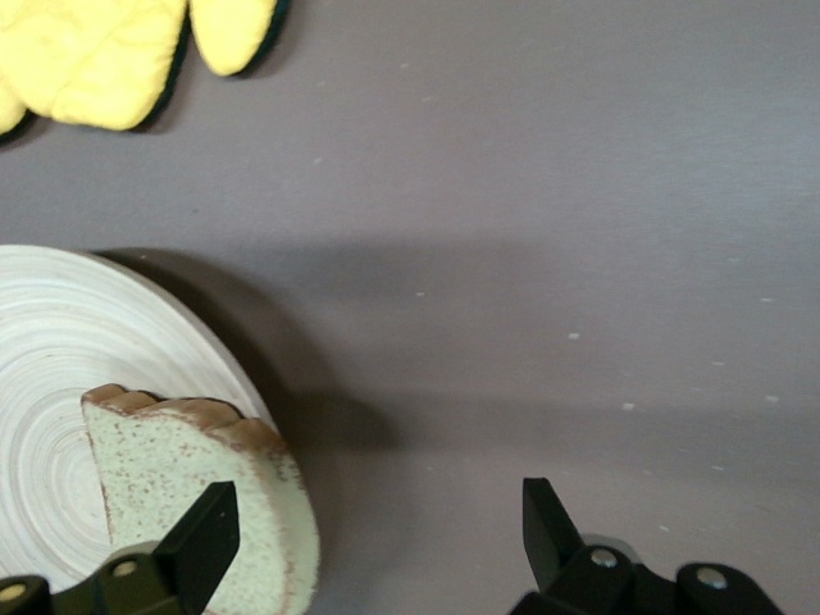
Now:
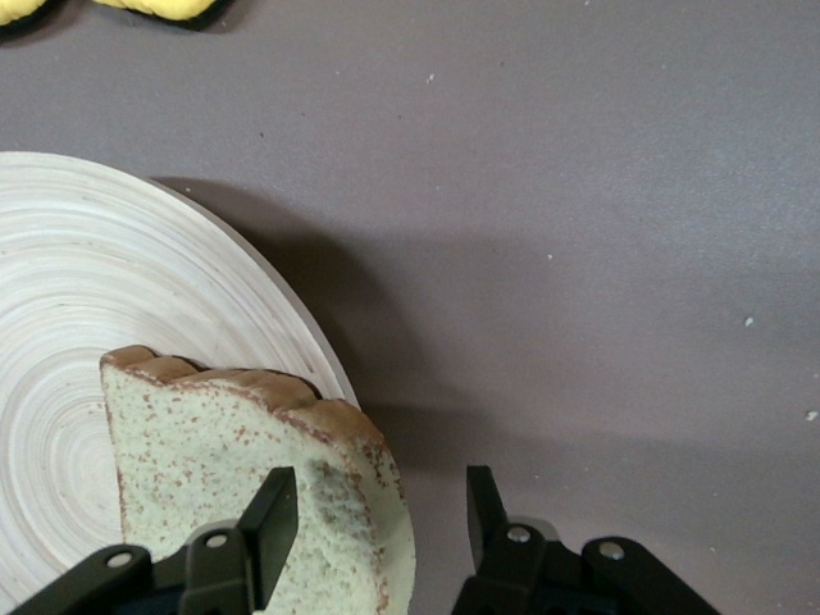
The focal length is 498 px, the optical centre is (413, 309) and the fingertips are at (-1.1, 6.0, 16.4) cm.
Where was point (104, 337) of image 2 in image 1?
[85, 379]
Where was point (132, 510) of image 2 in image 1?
[115, 515]
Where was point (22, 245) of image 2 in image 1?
[15, 312]
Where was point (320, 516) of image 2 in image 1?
[242, 507]
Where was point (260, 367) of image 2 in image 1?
[202, 395]
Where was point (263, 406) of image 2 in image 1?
[196, 427]
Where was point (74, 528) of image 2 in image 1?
[75, 534]
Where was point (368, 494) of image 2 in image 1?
[271, 488]
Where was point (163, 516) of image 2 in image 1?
[137, 518]
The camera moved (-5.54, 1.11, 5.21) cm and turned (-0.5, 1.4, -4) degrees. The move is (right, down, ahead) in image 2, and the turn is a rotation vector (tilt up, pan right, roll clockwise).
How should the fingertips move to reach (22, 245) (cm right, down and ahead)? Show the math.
Match in image 1: (15, 312)
Lens distortion: small
Without the rotation = (15, 312) rotated by (0.5, -1.4, 4) degrees = (-4, 279)
Parallax in y = 279 - 245 = 34 px
Pixels from centre = 279 - 309 = -30 px
Depth = (focal length * move down - pixels from centre * move ahead) / parallax = (498 * 1.11 - (-30) * 5.21) / 34 = (552.78 - (-156.3)) / 34 = 709.08 / 34 = 20.9 cm
Right of the camera: about -16.6 cm
Down from the camera: about -2.7 cm
Offset = (right, down, depth) - fingertips = (-16.6, -2.7, 20.9) - (-1.1, 6.0, 16.4) = (-15.5, -8.7, 4.5) cm
Would closing now pinch that exact spot? no
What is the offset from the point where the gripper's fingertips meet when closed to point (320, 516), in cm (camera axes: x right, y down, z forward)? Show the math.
Match in image 1: (242, 507)
Lens distortion: small
Without the rotation = (242, 507) rotated by (0.5, -1.4, 4) degrees = (216, 491)
Parallax in x = 216 - 320 = -104 px
Pixels from centre = 216 - 413 = -197 px
Depth = (focal length * move right - pixels from centre * move ahead) / parallax = (498 * (-5.54) - (-197) * 5.21) / (-104) = (-2758.92 - (-1026.37)) / (-104) = -1732.55 / (-104) = 16.7 cm
Right of the camera = (x - centre x) * depth / focal length = (320 - 413) * 16.7 / 498 = -3.1 cm
Down from the camera = (y - centre y) * depth / focal length = (516 - 309) * 16.7 / 498 = 6.9 cm
Offset = (right, down, depth) - fingertips = (-3.1, 6.9, 16.7) - (-1.1, 6.0, 16.4) = (-2.0, 0.9, 0.3) cm
Would closing now pinch that exact spot? maybe
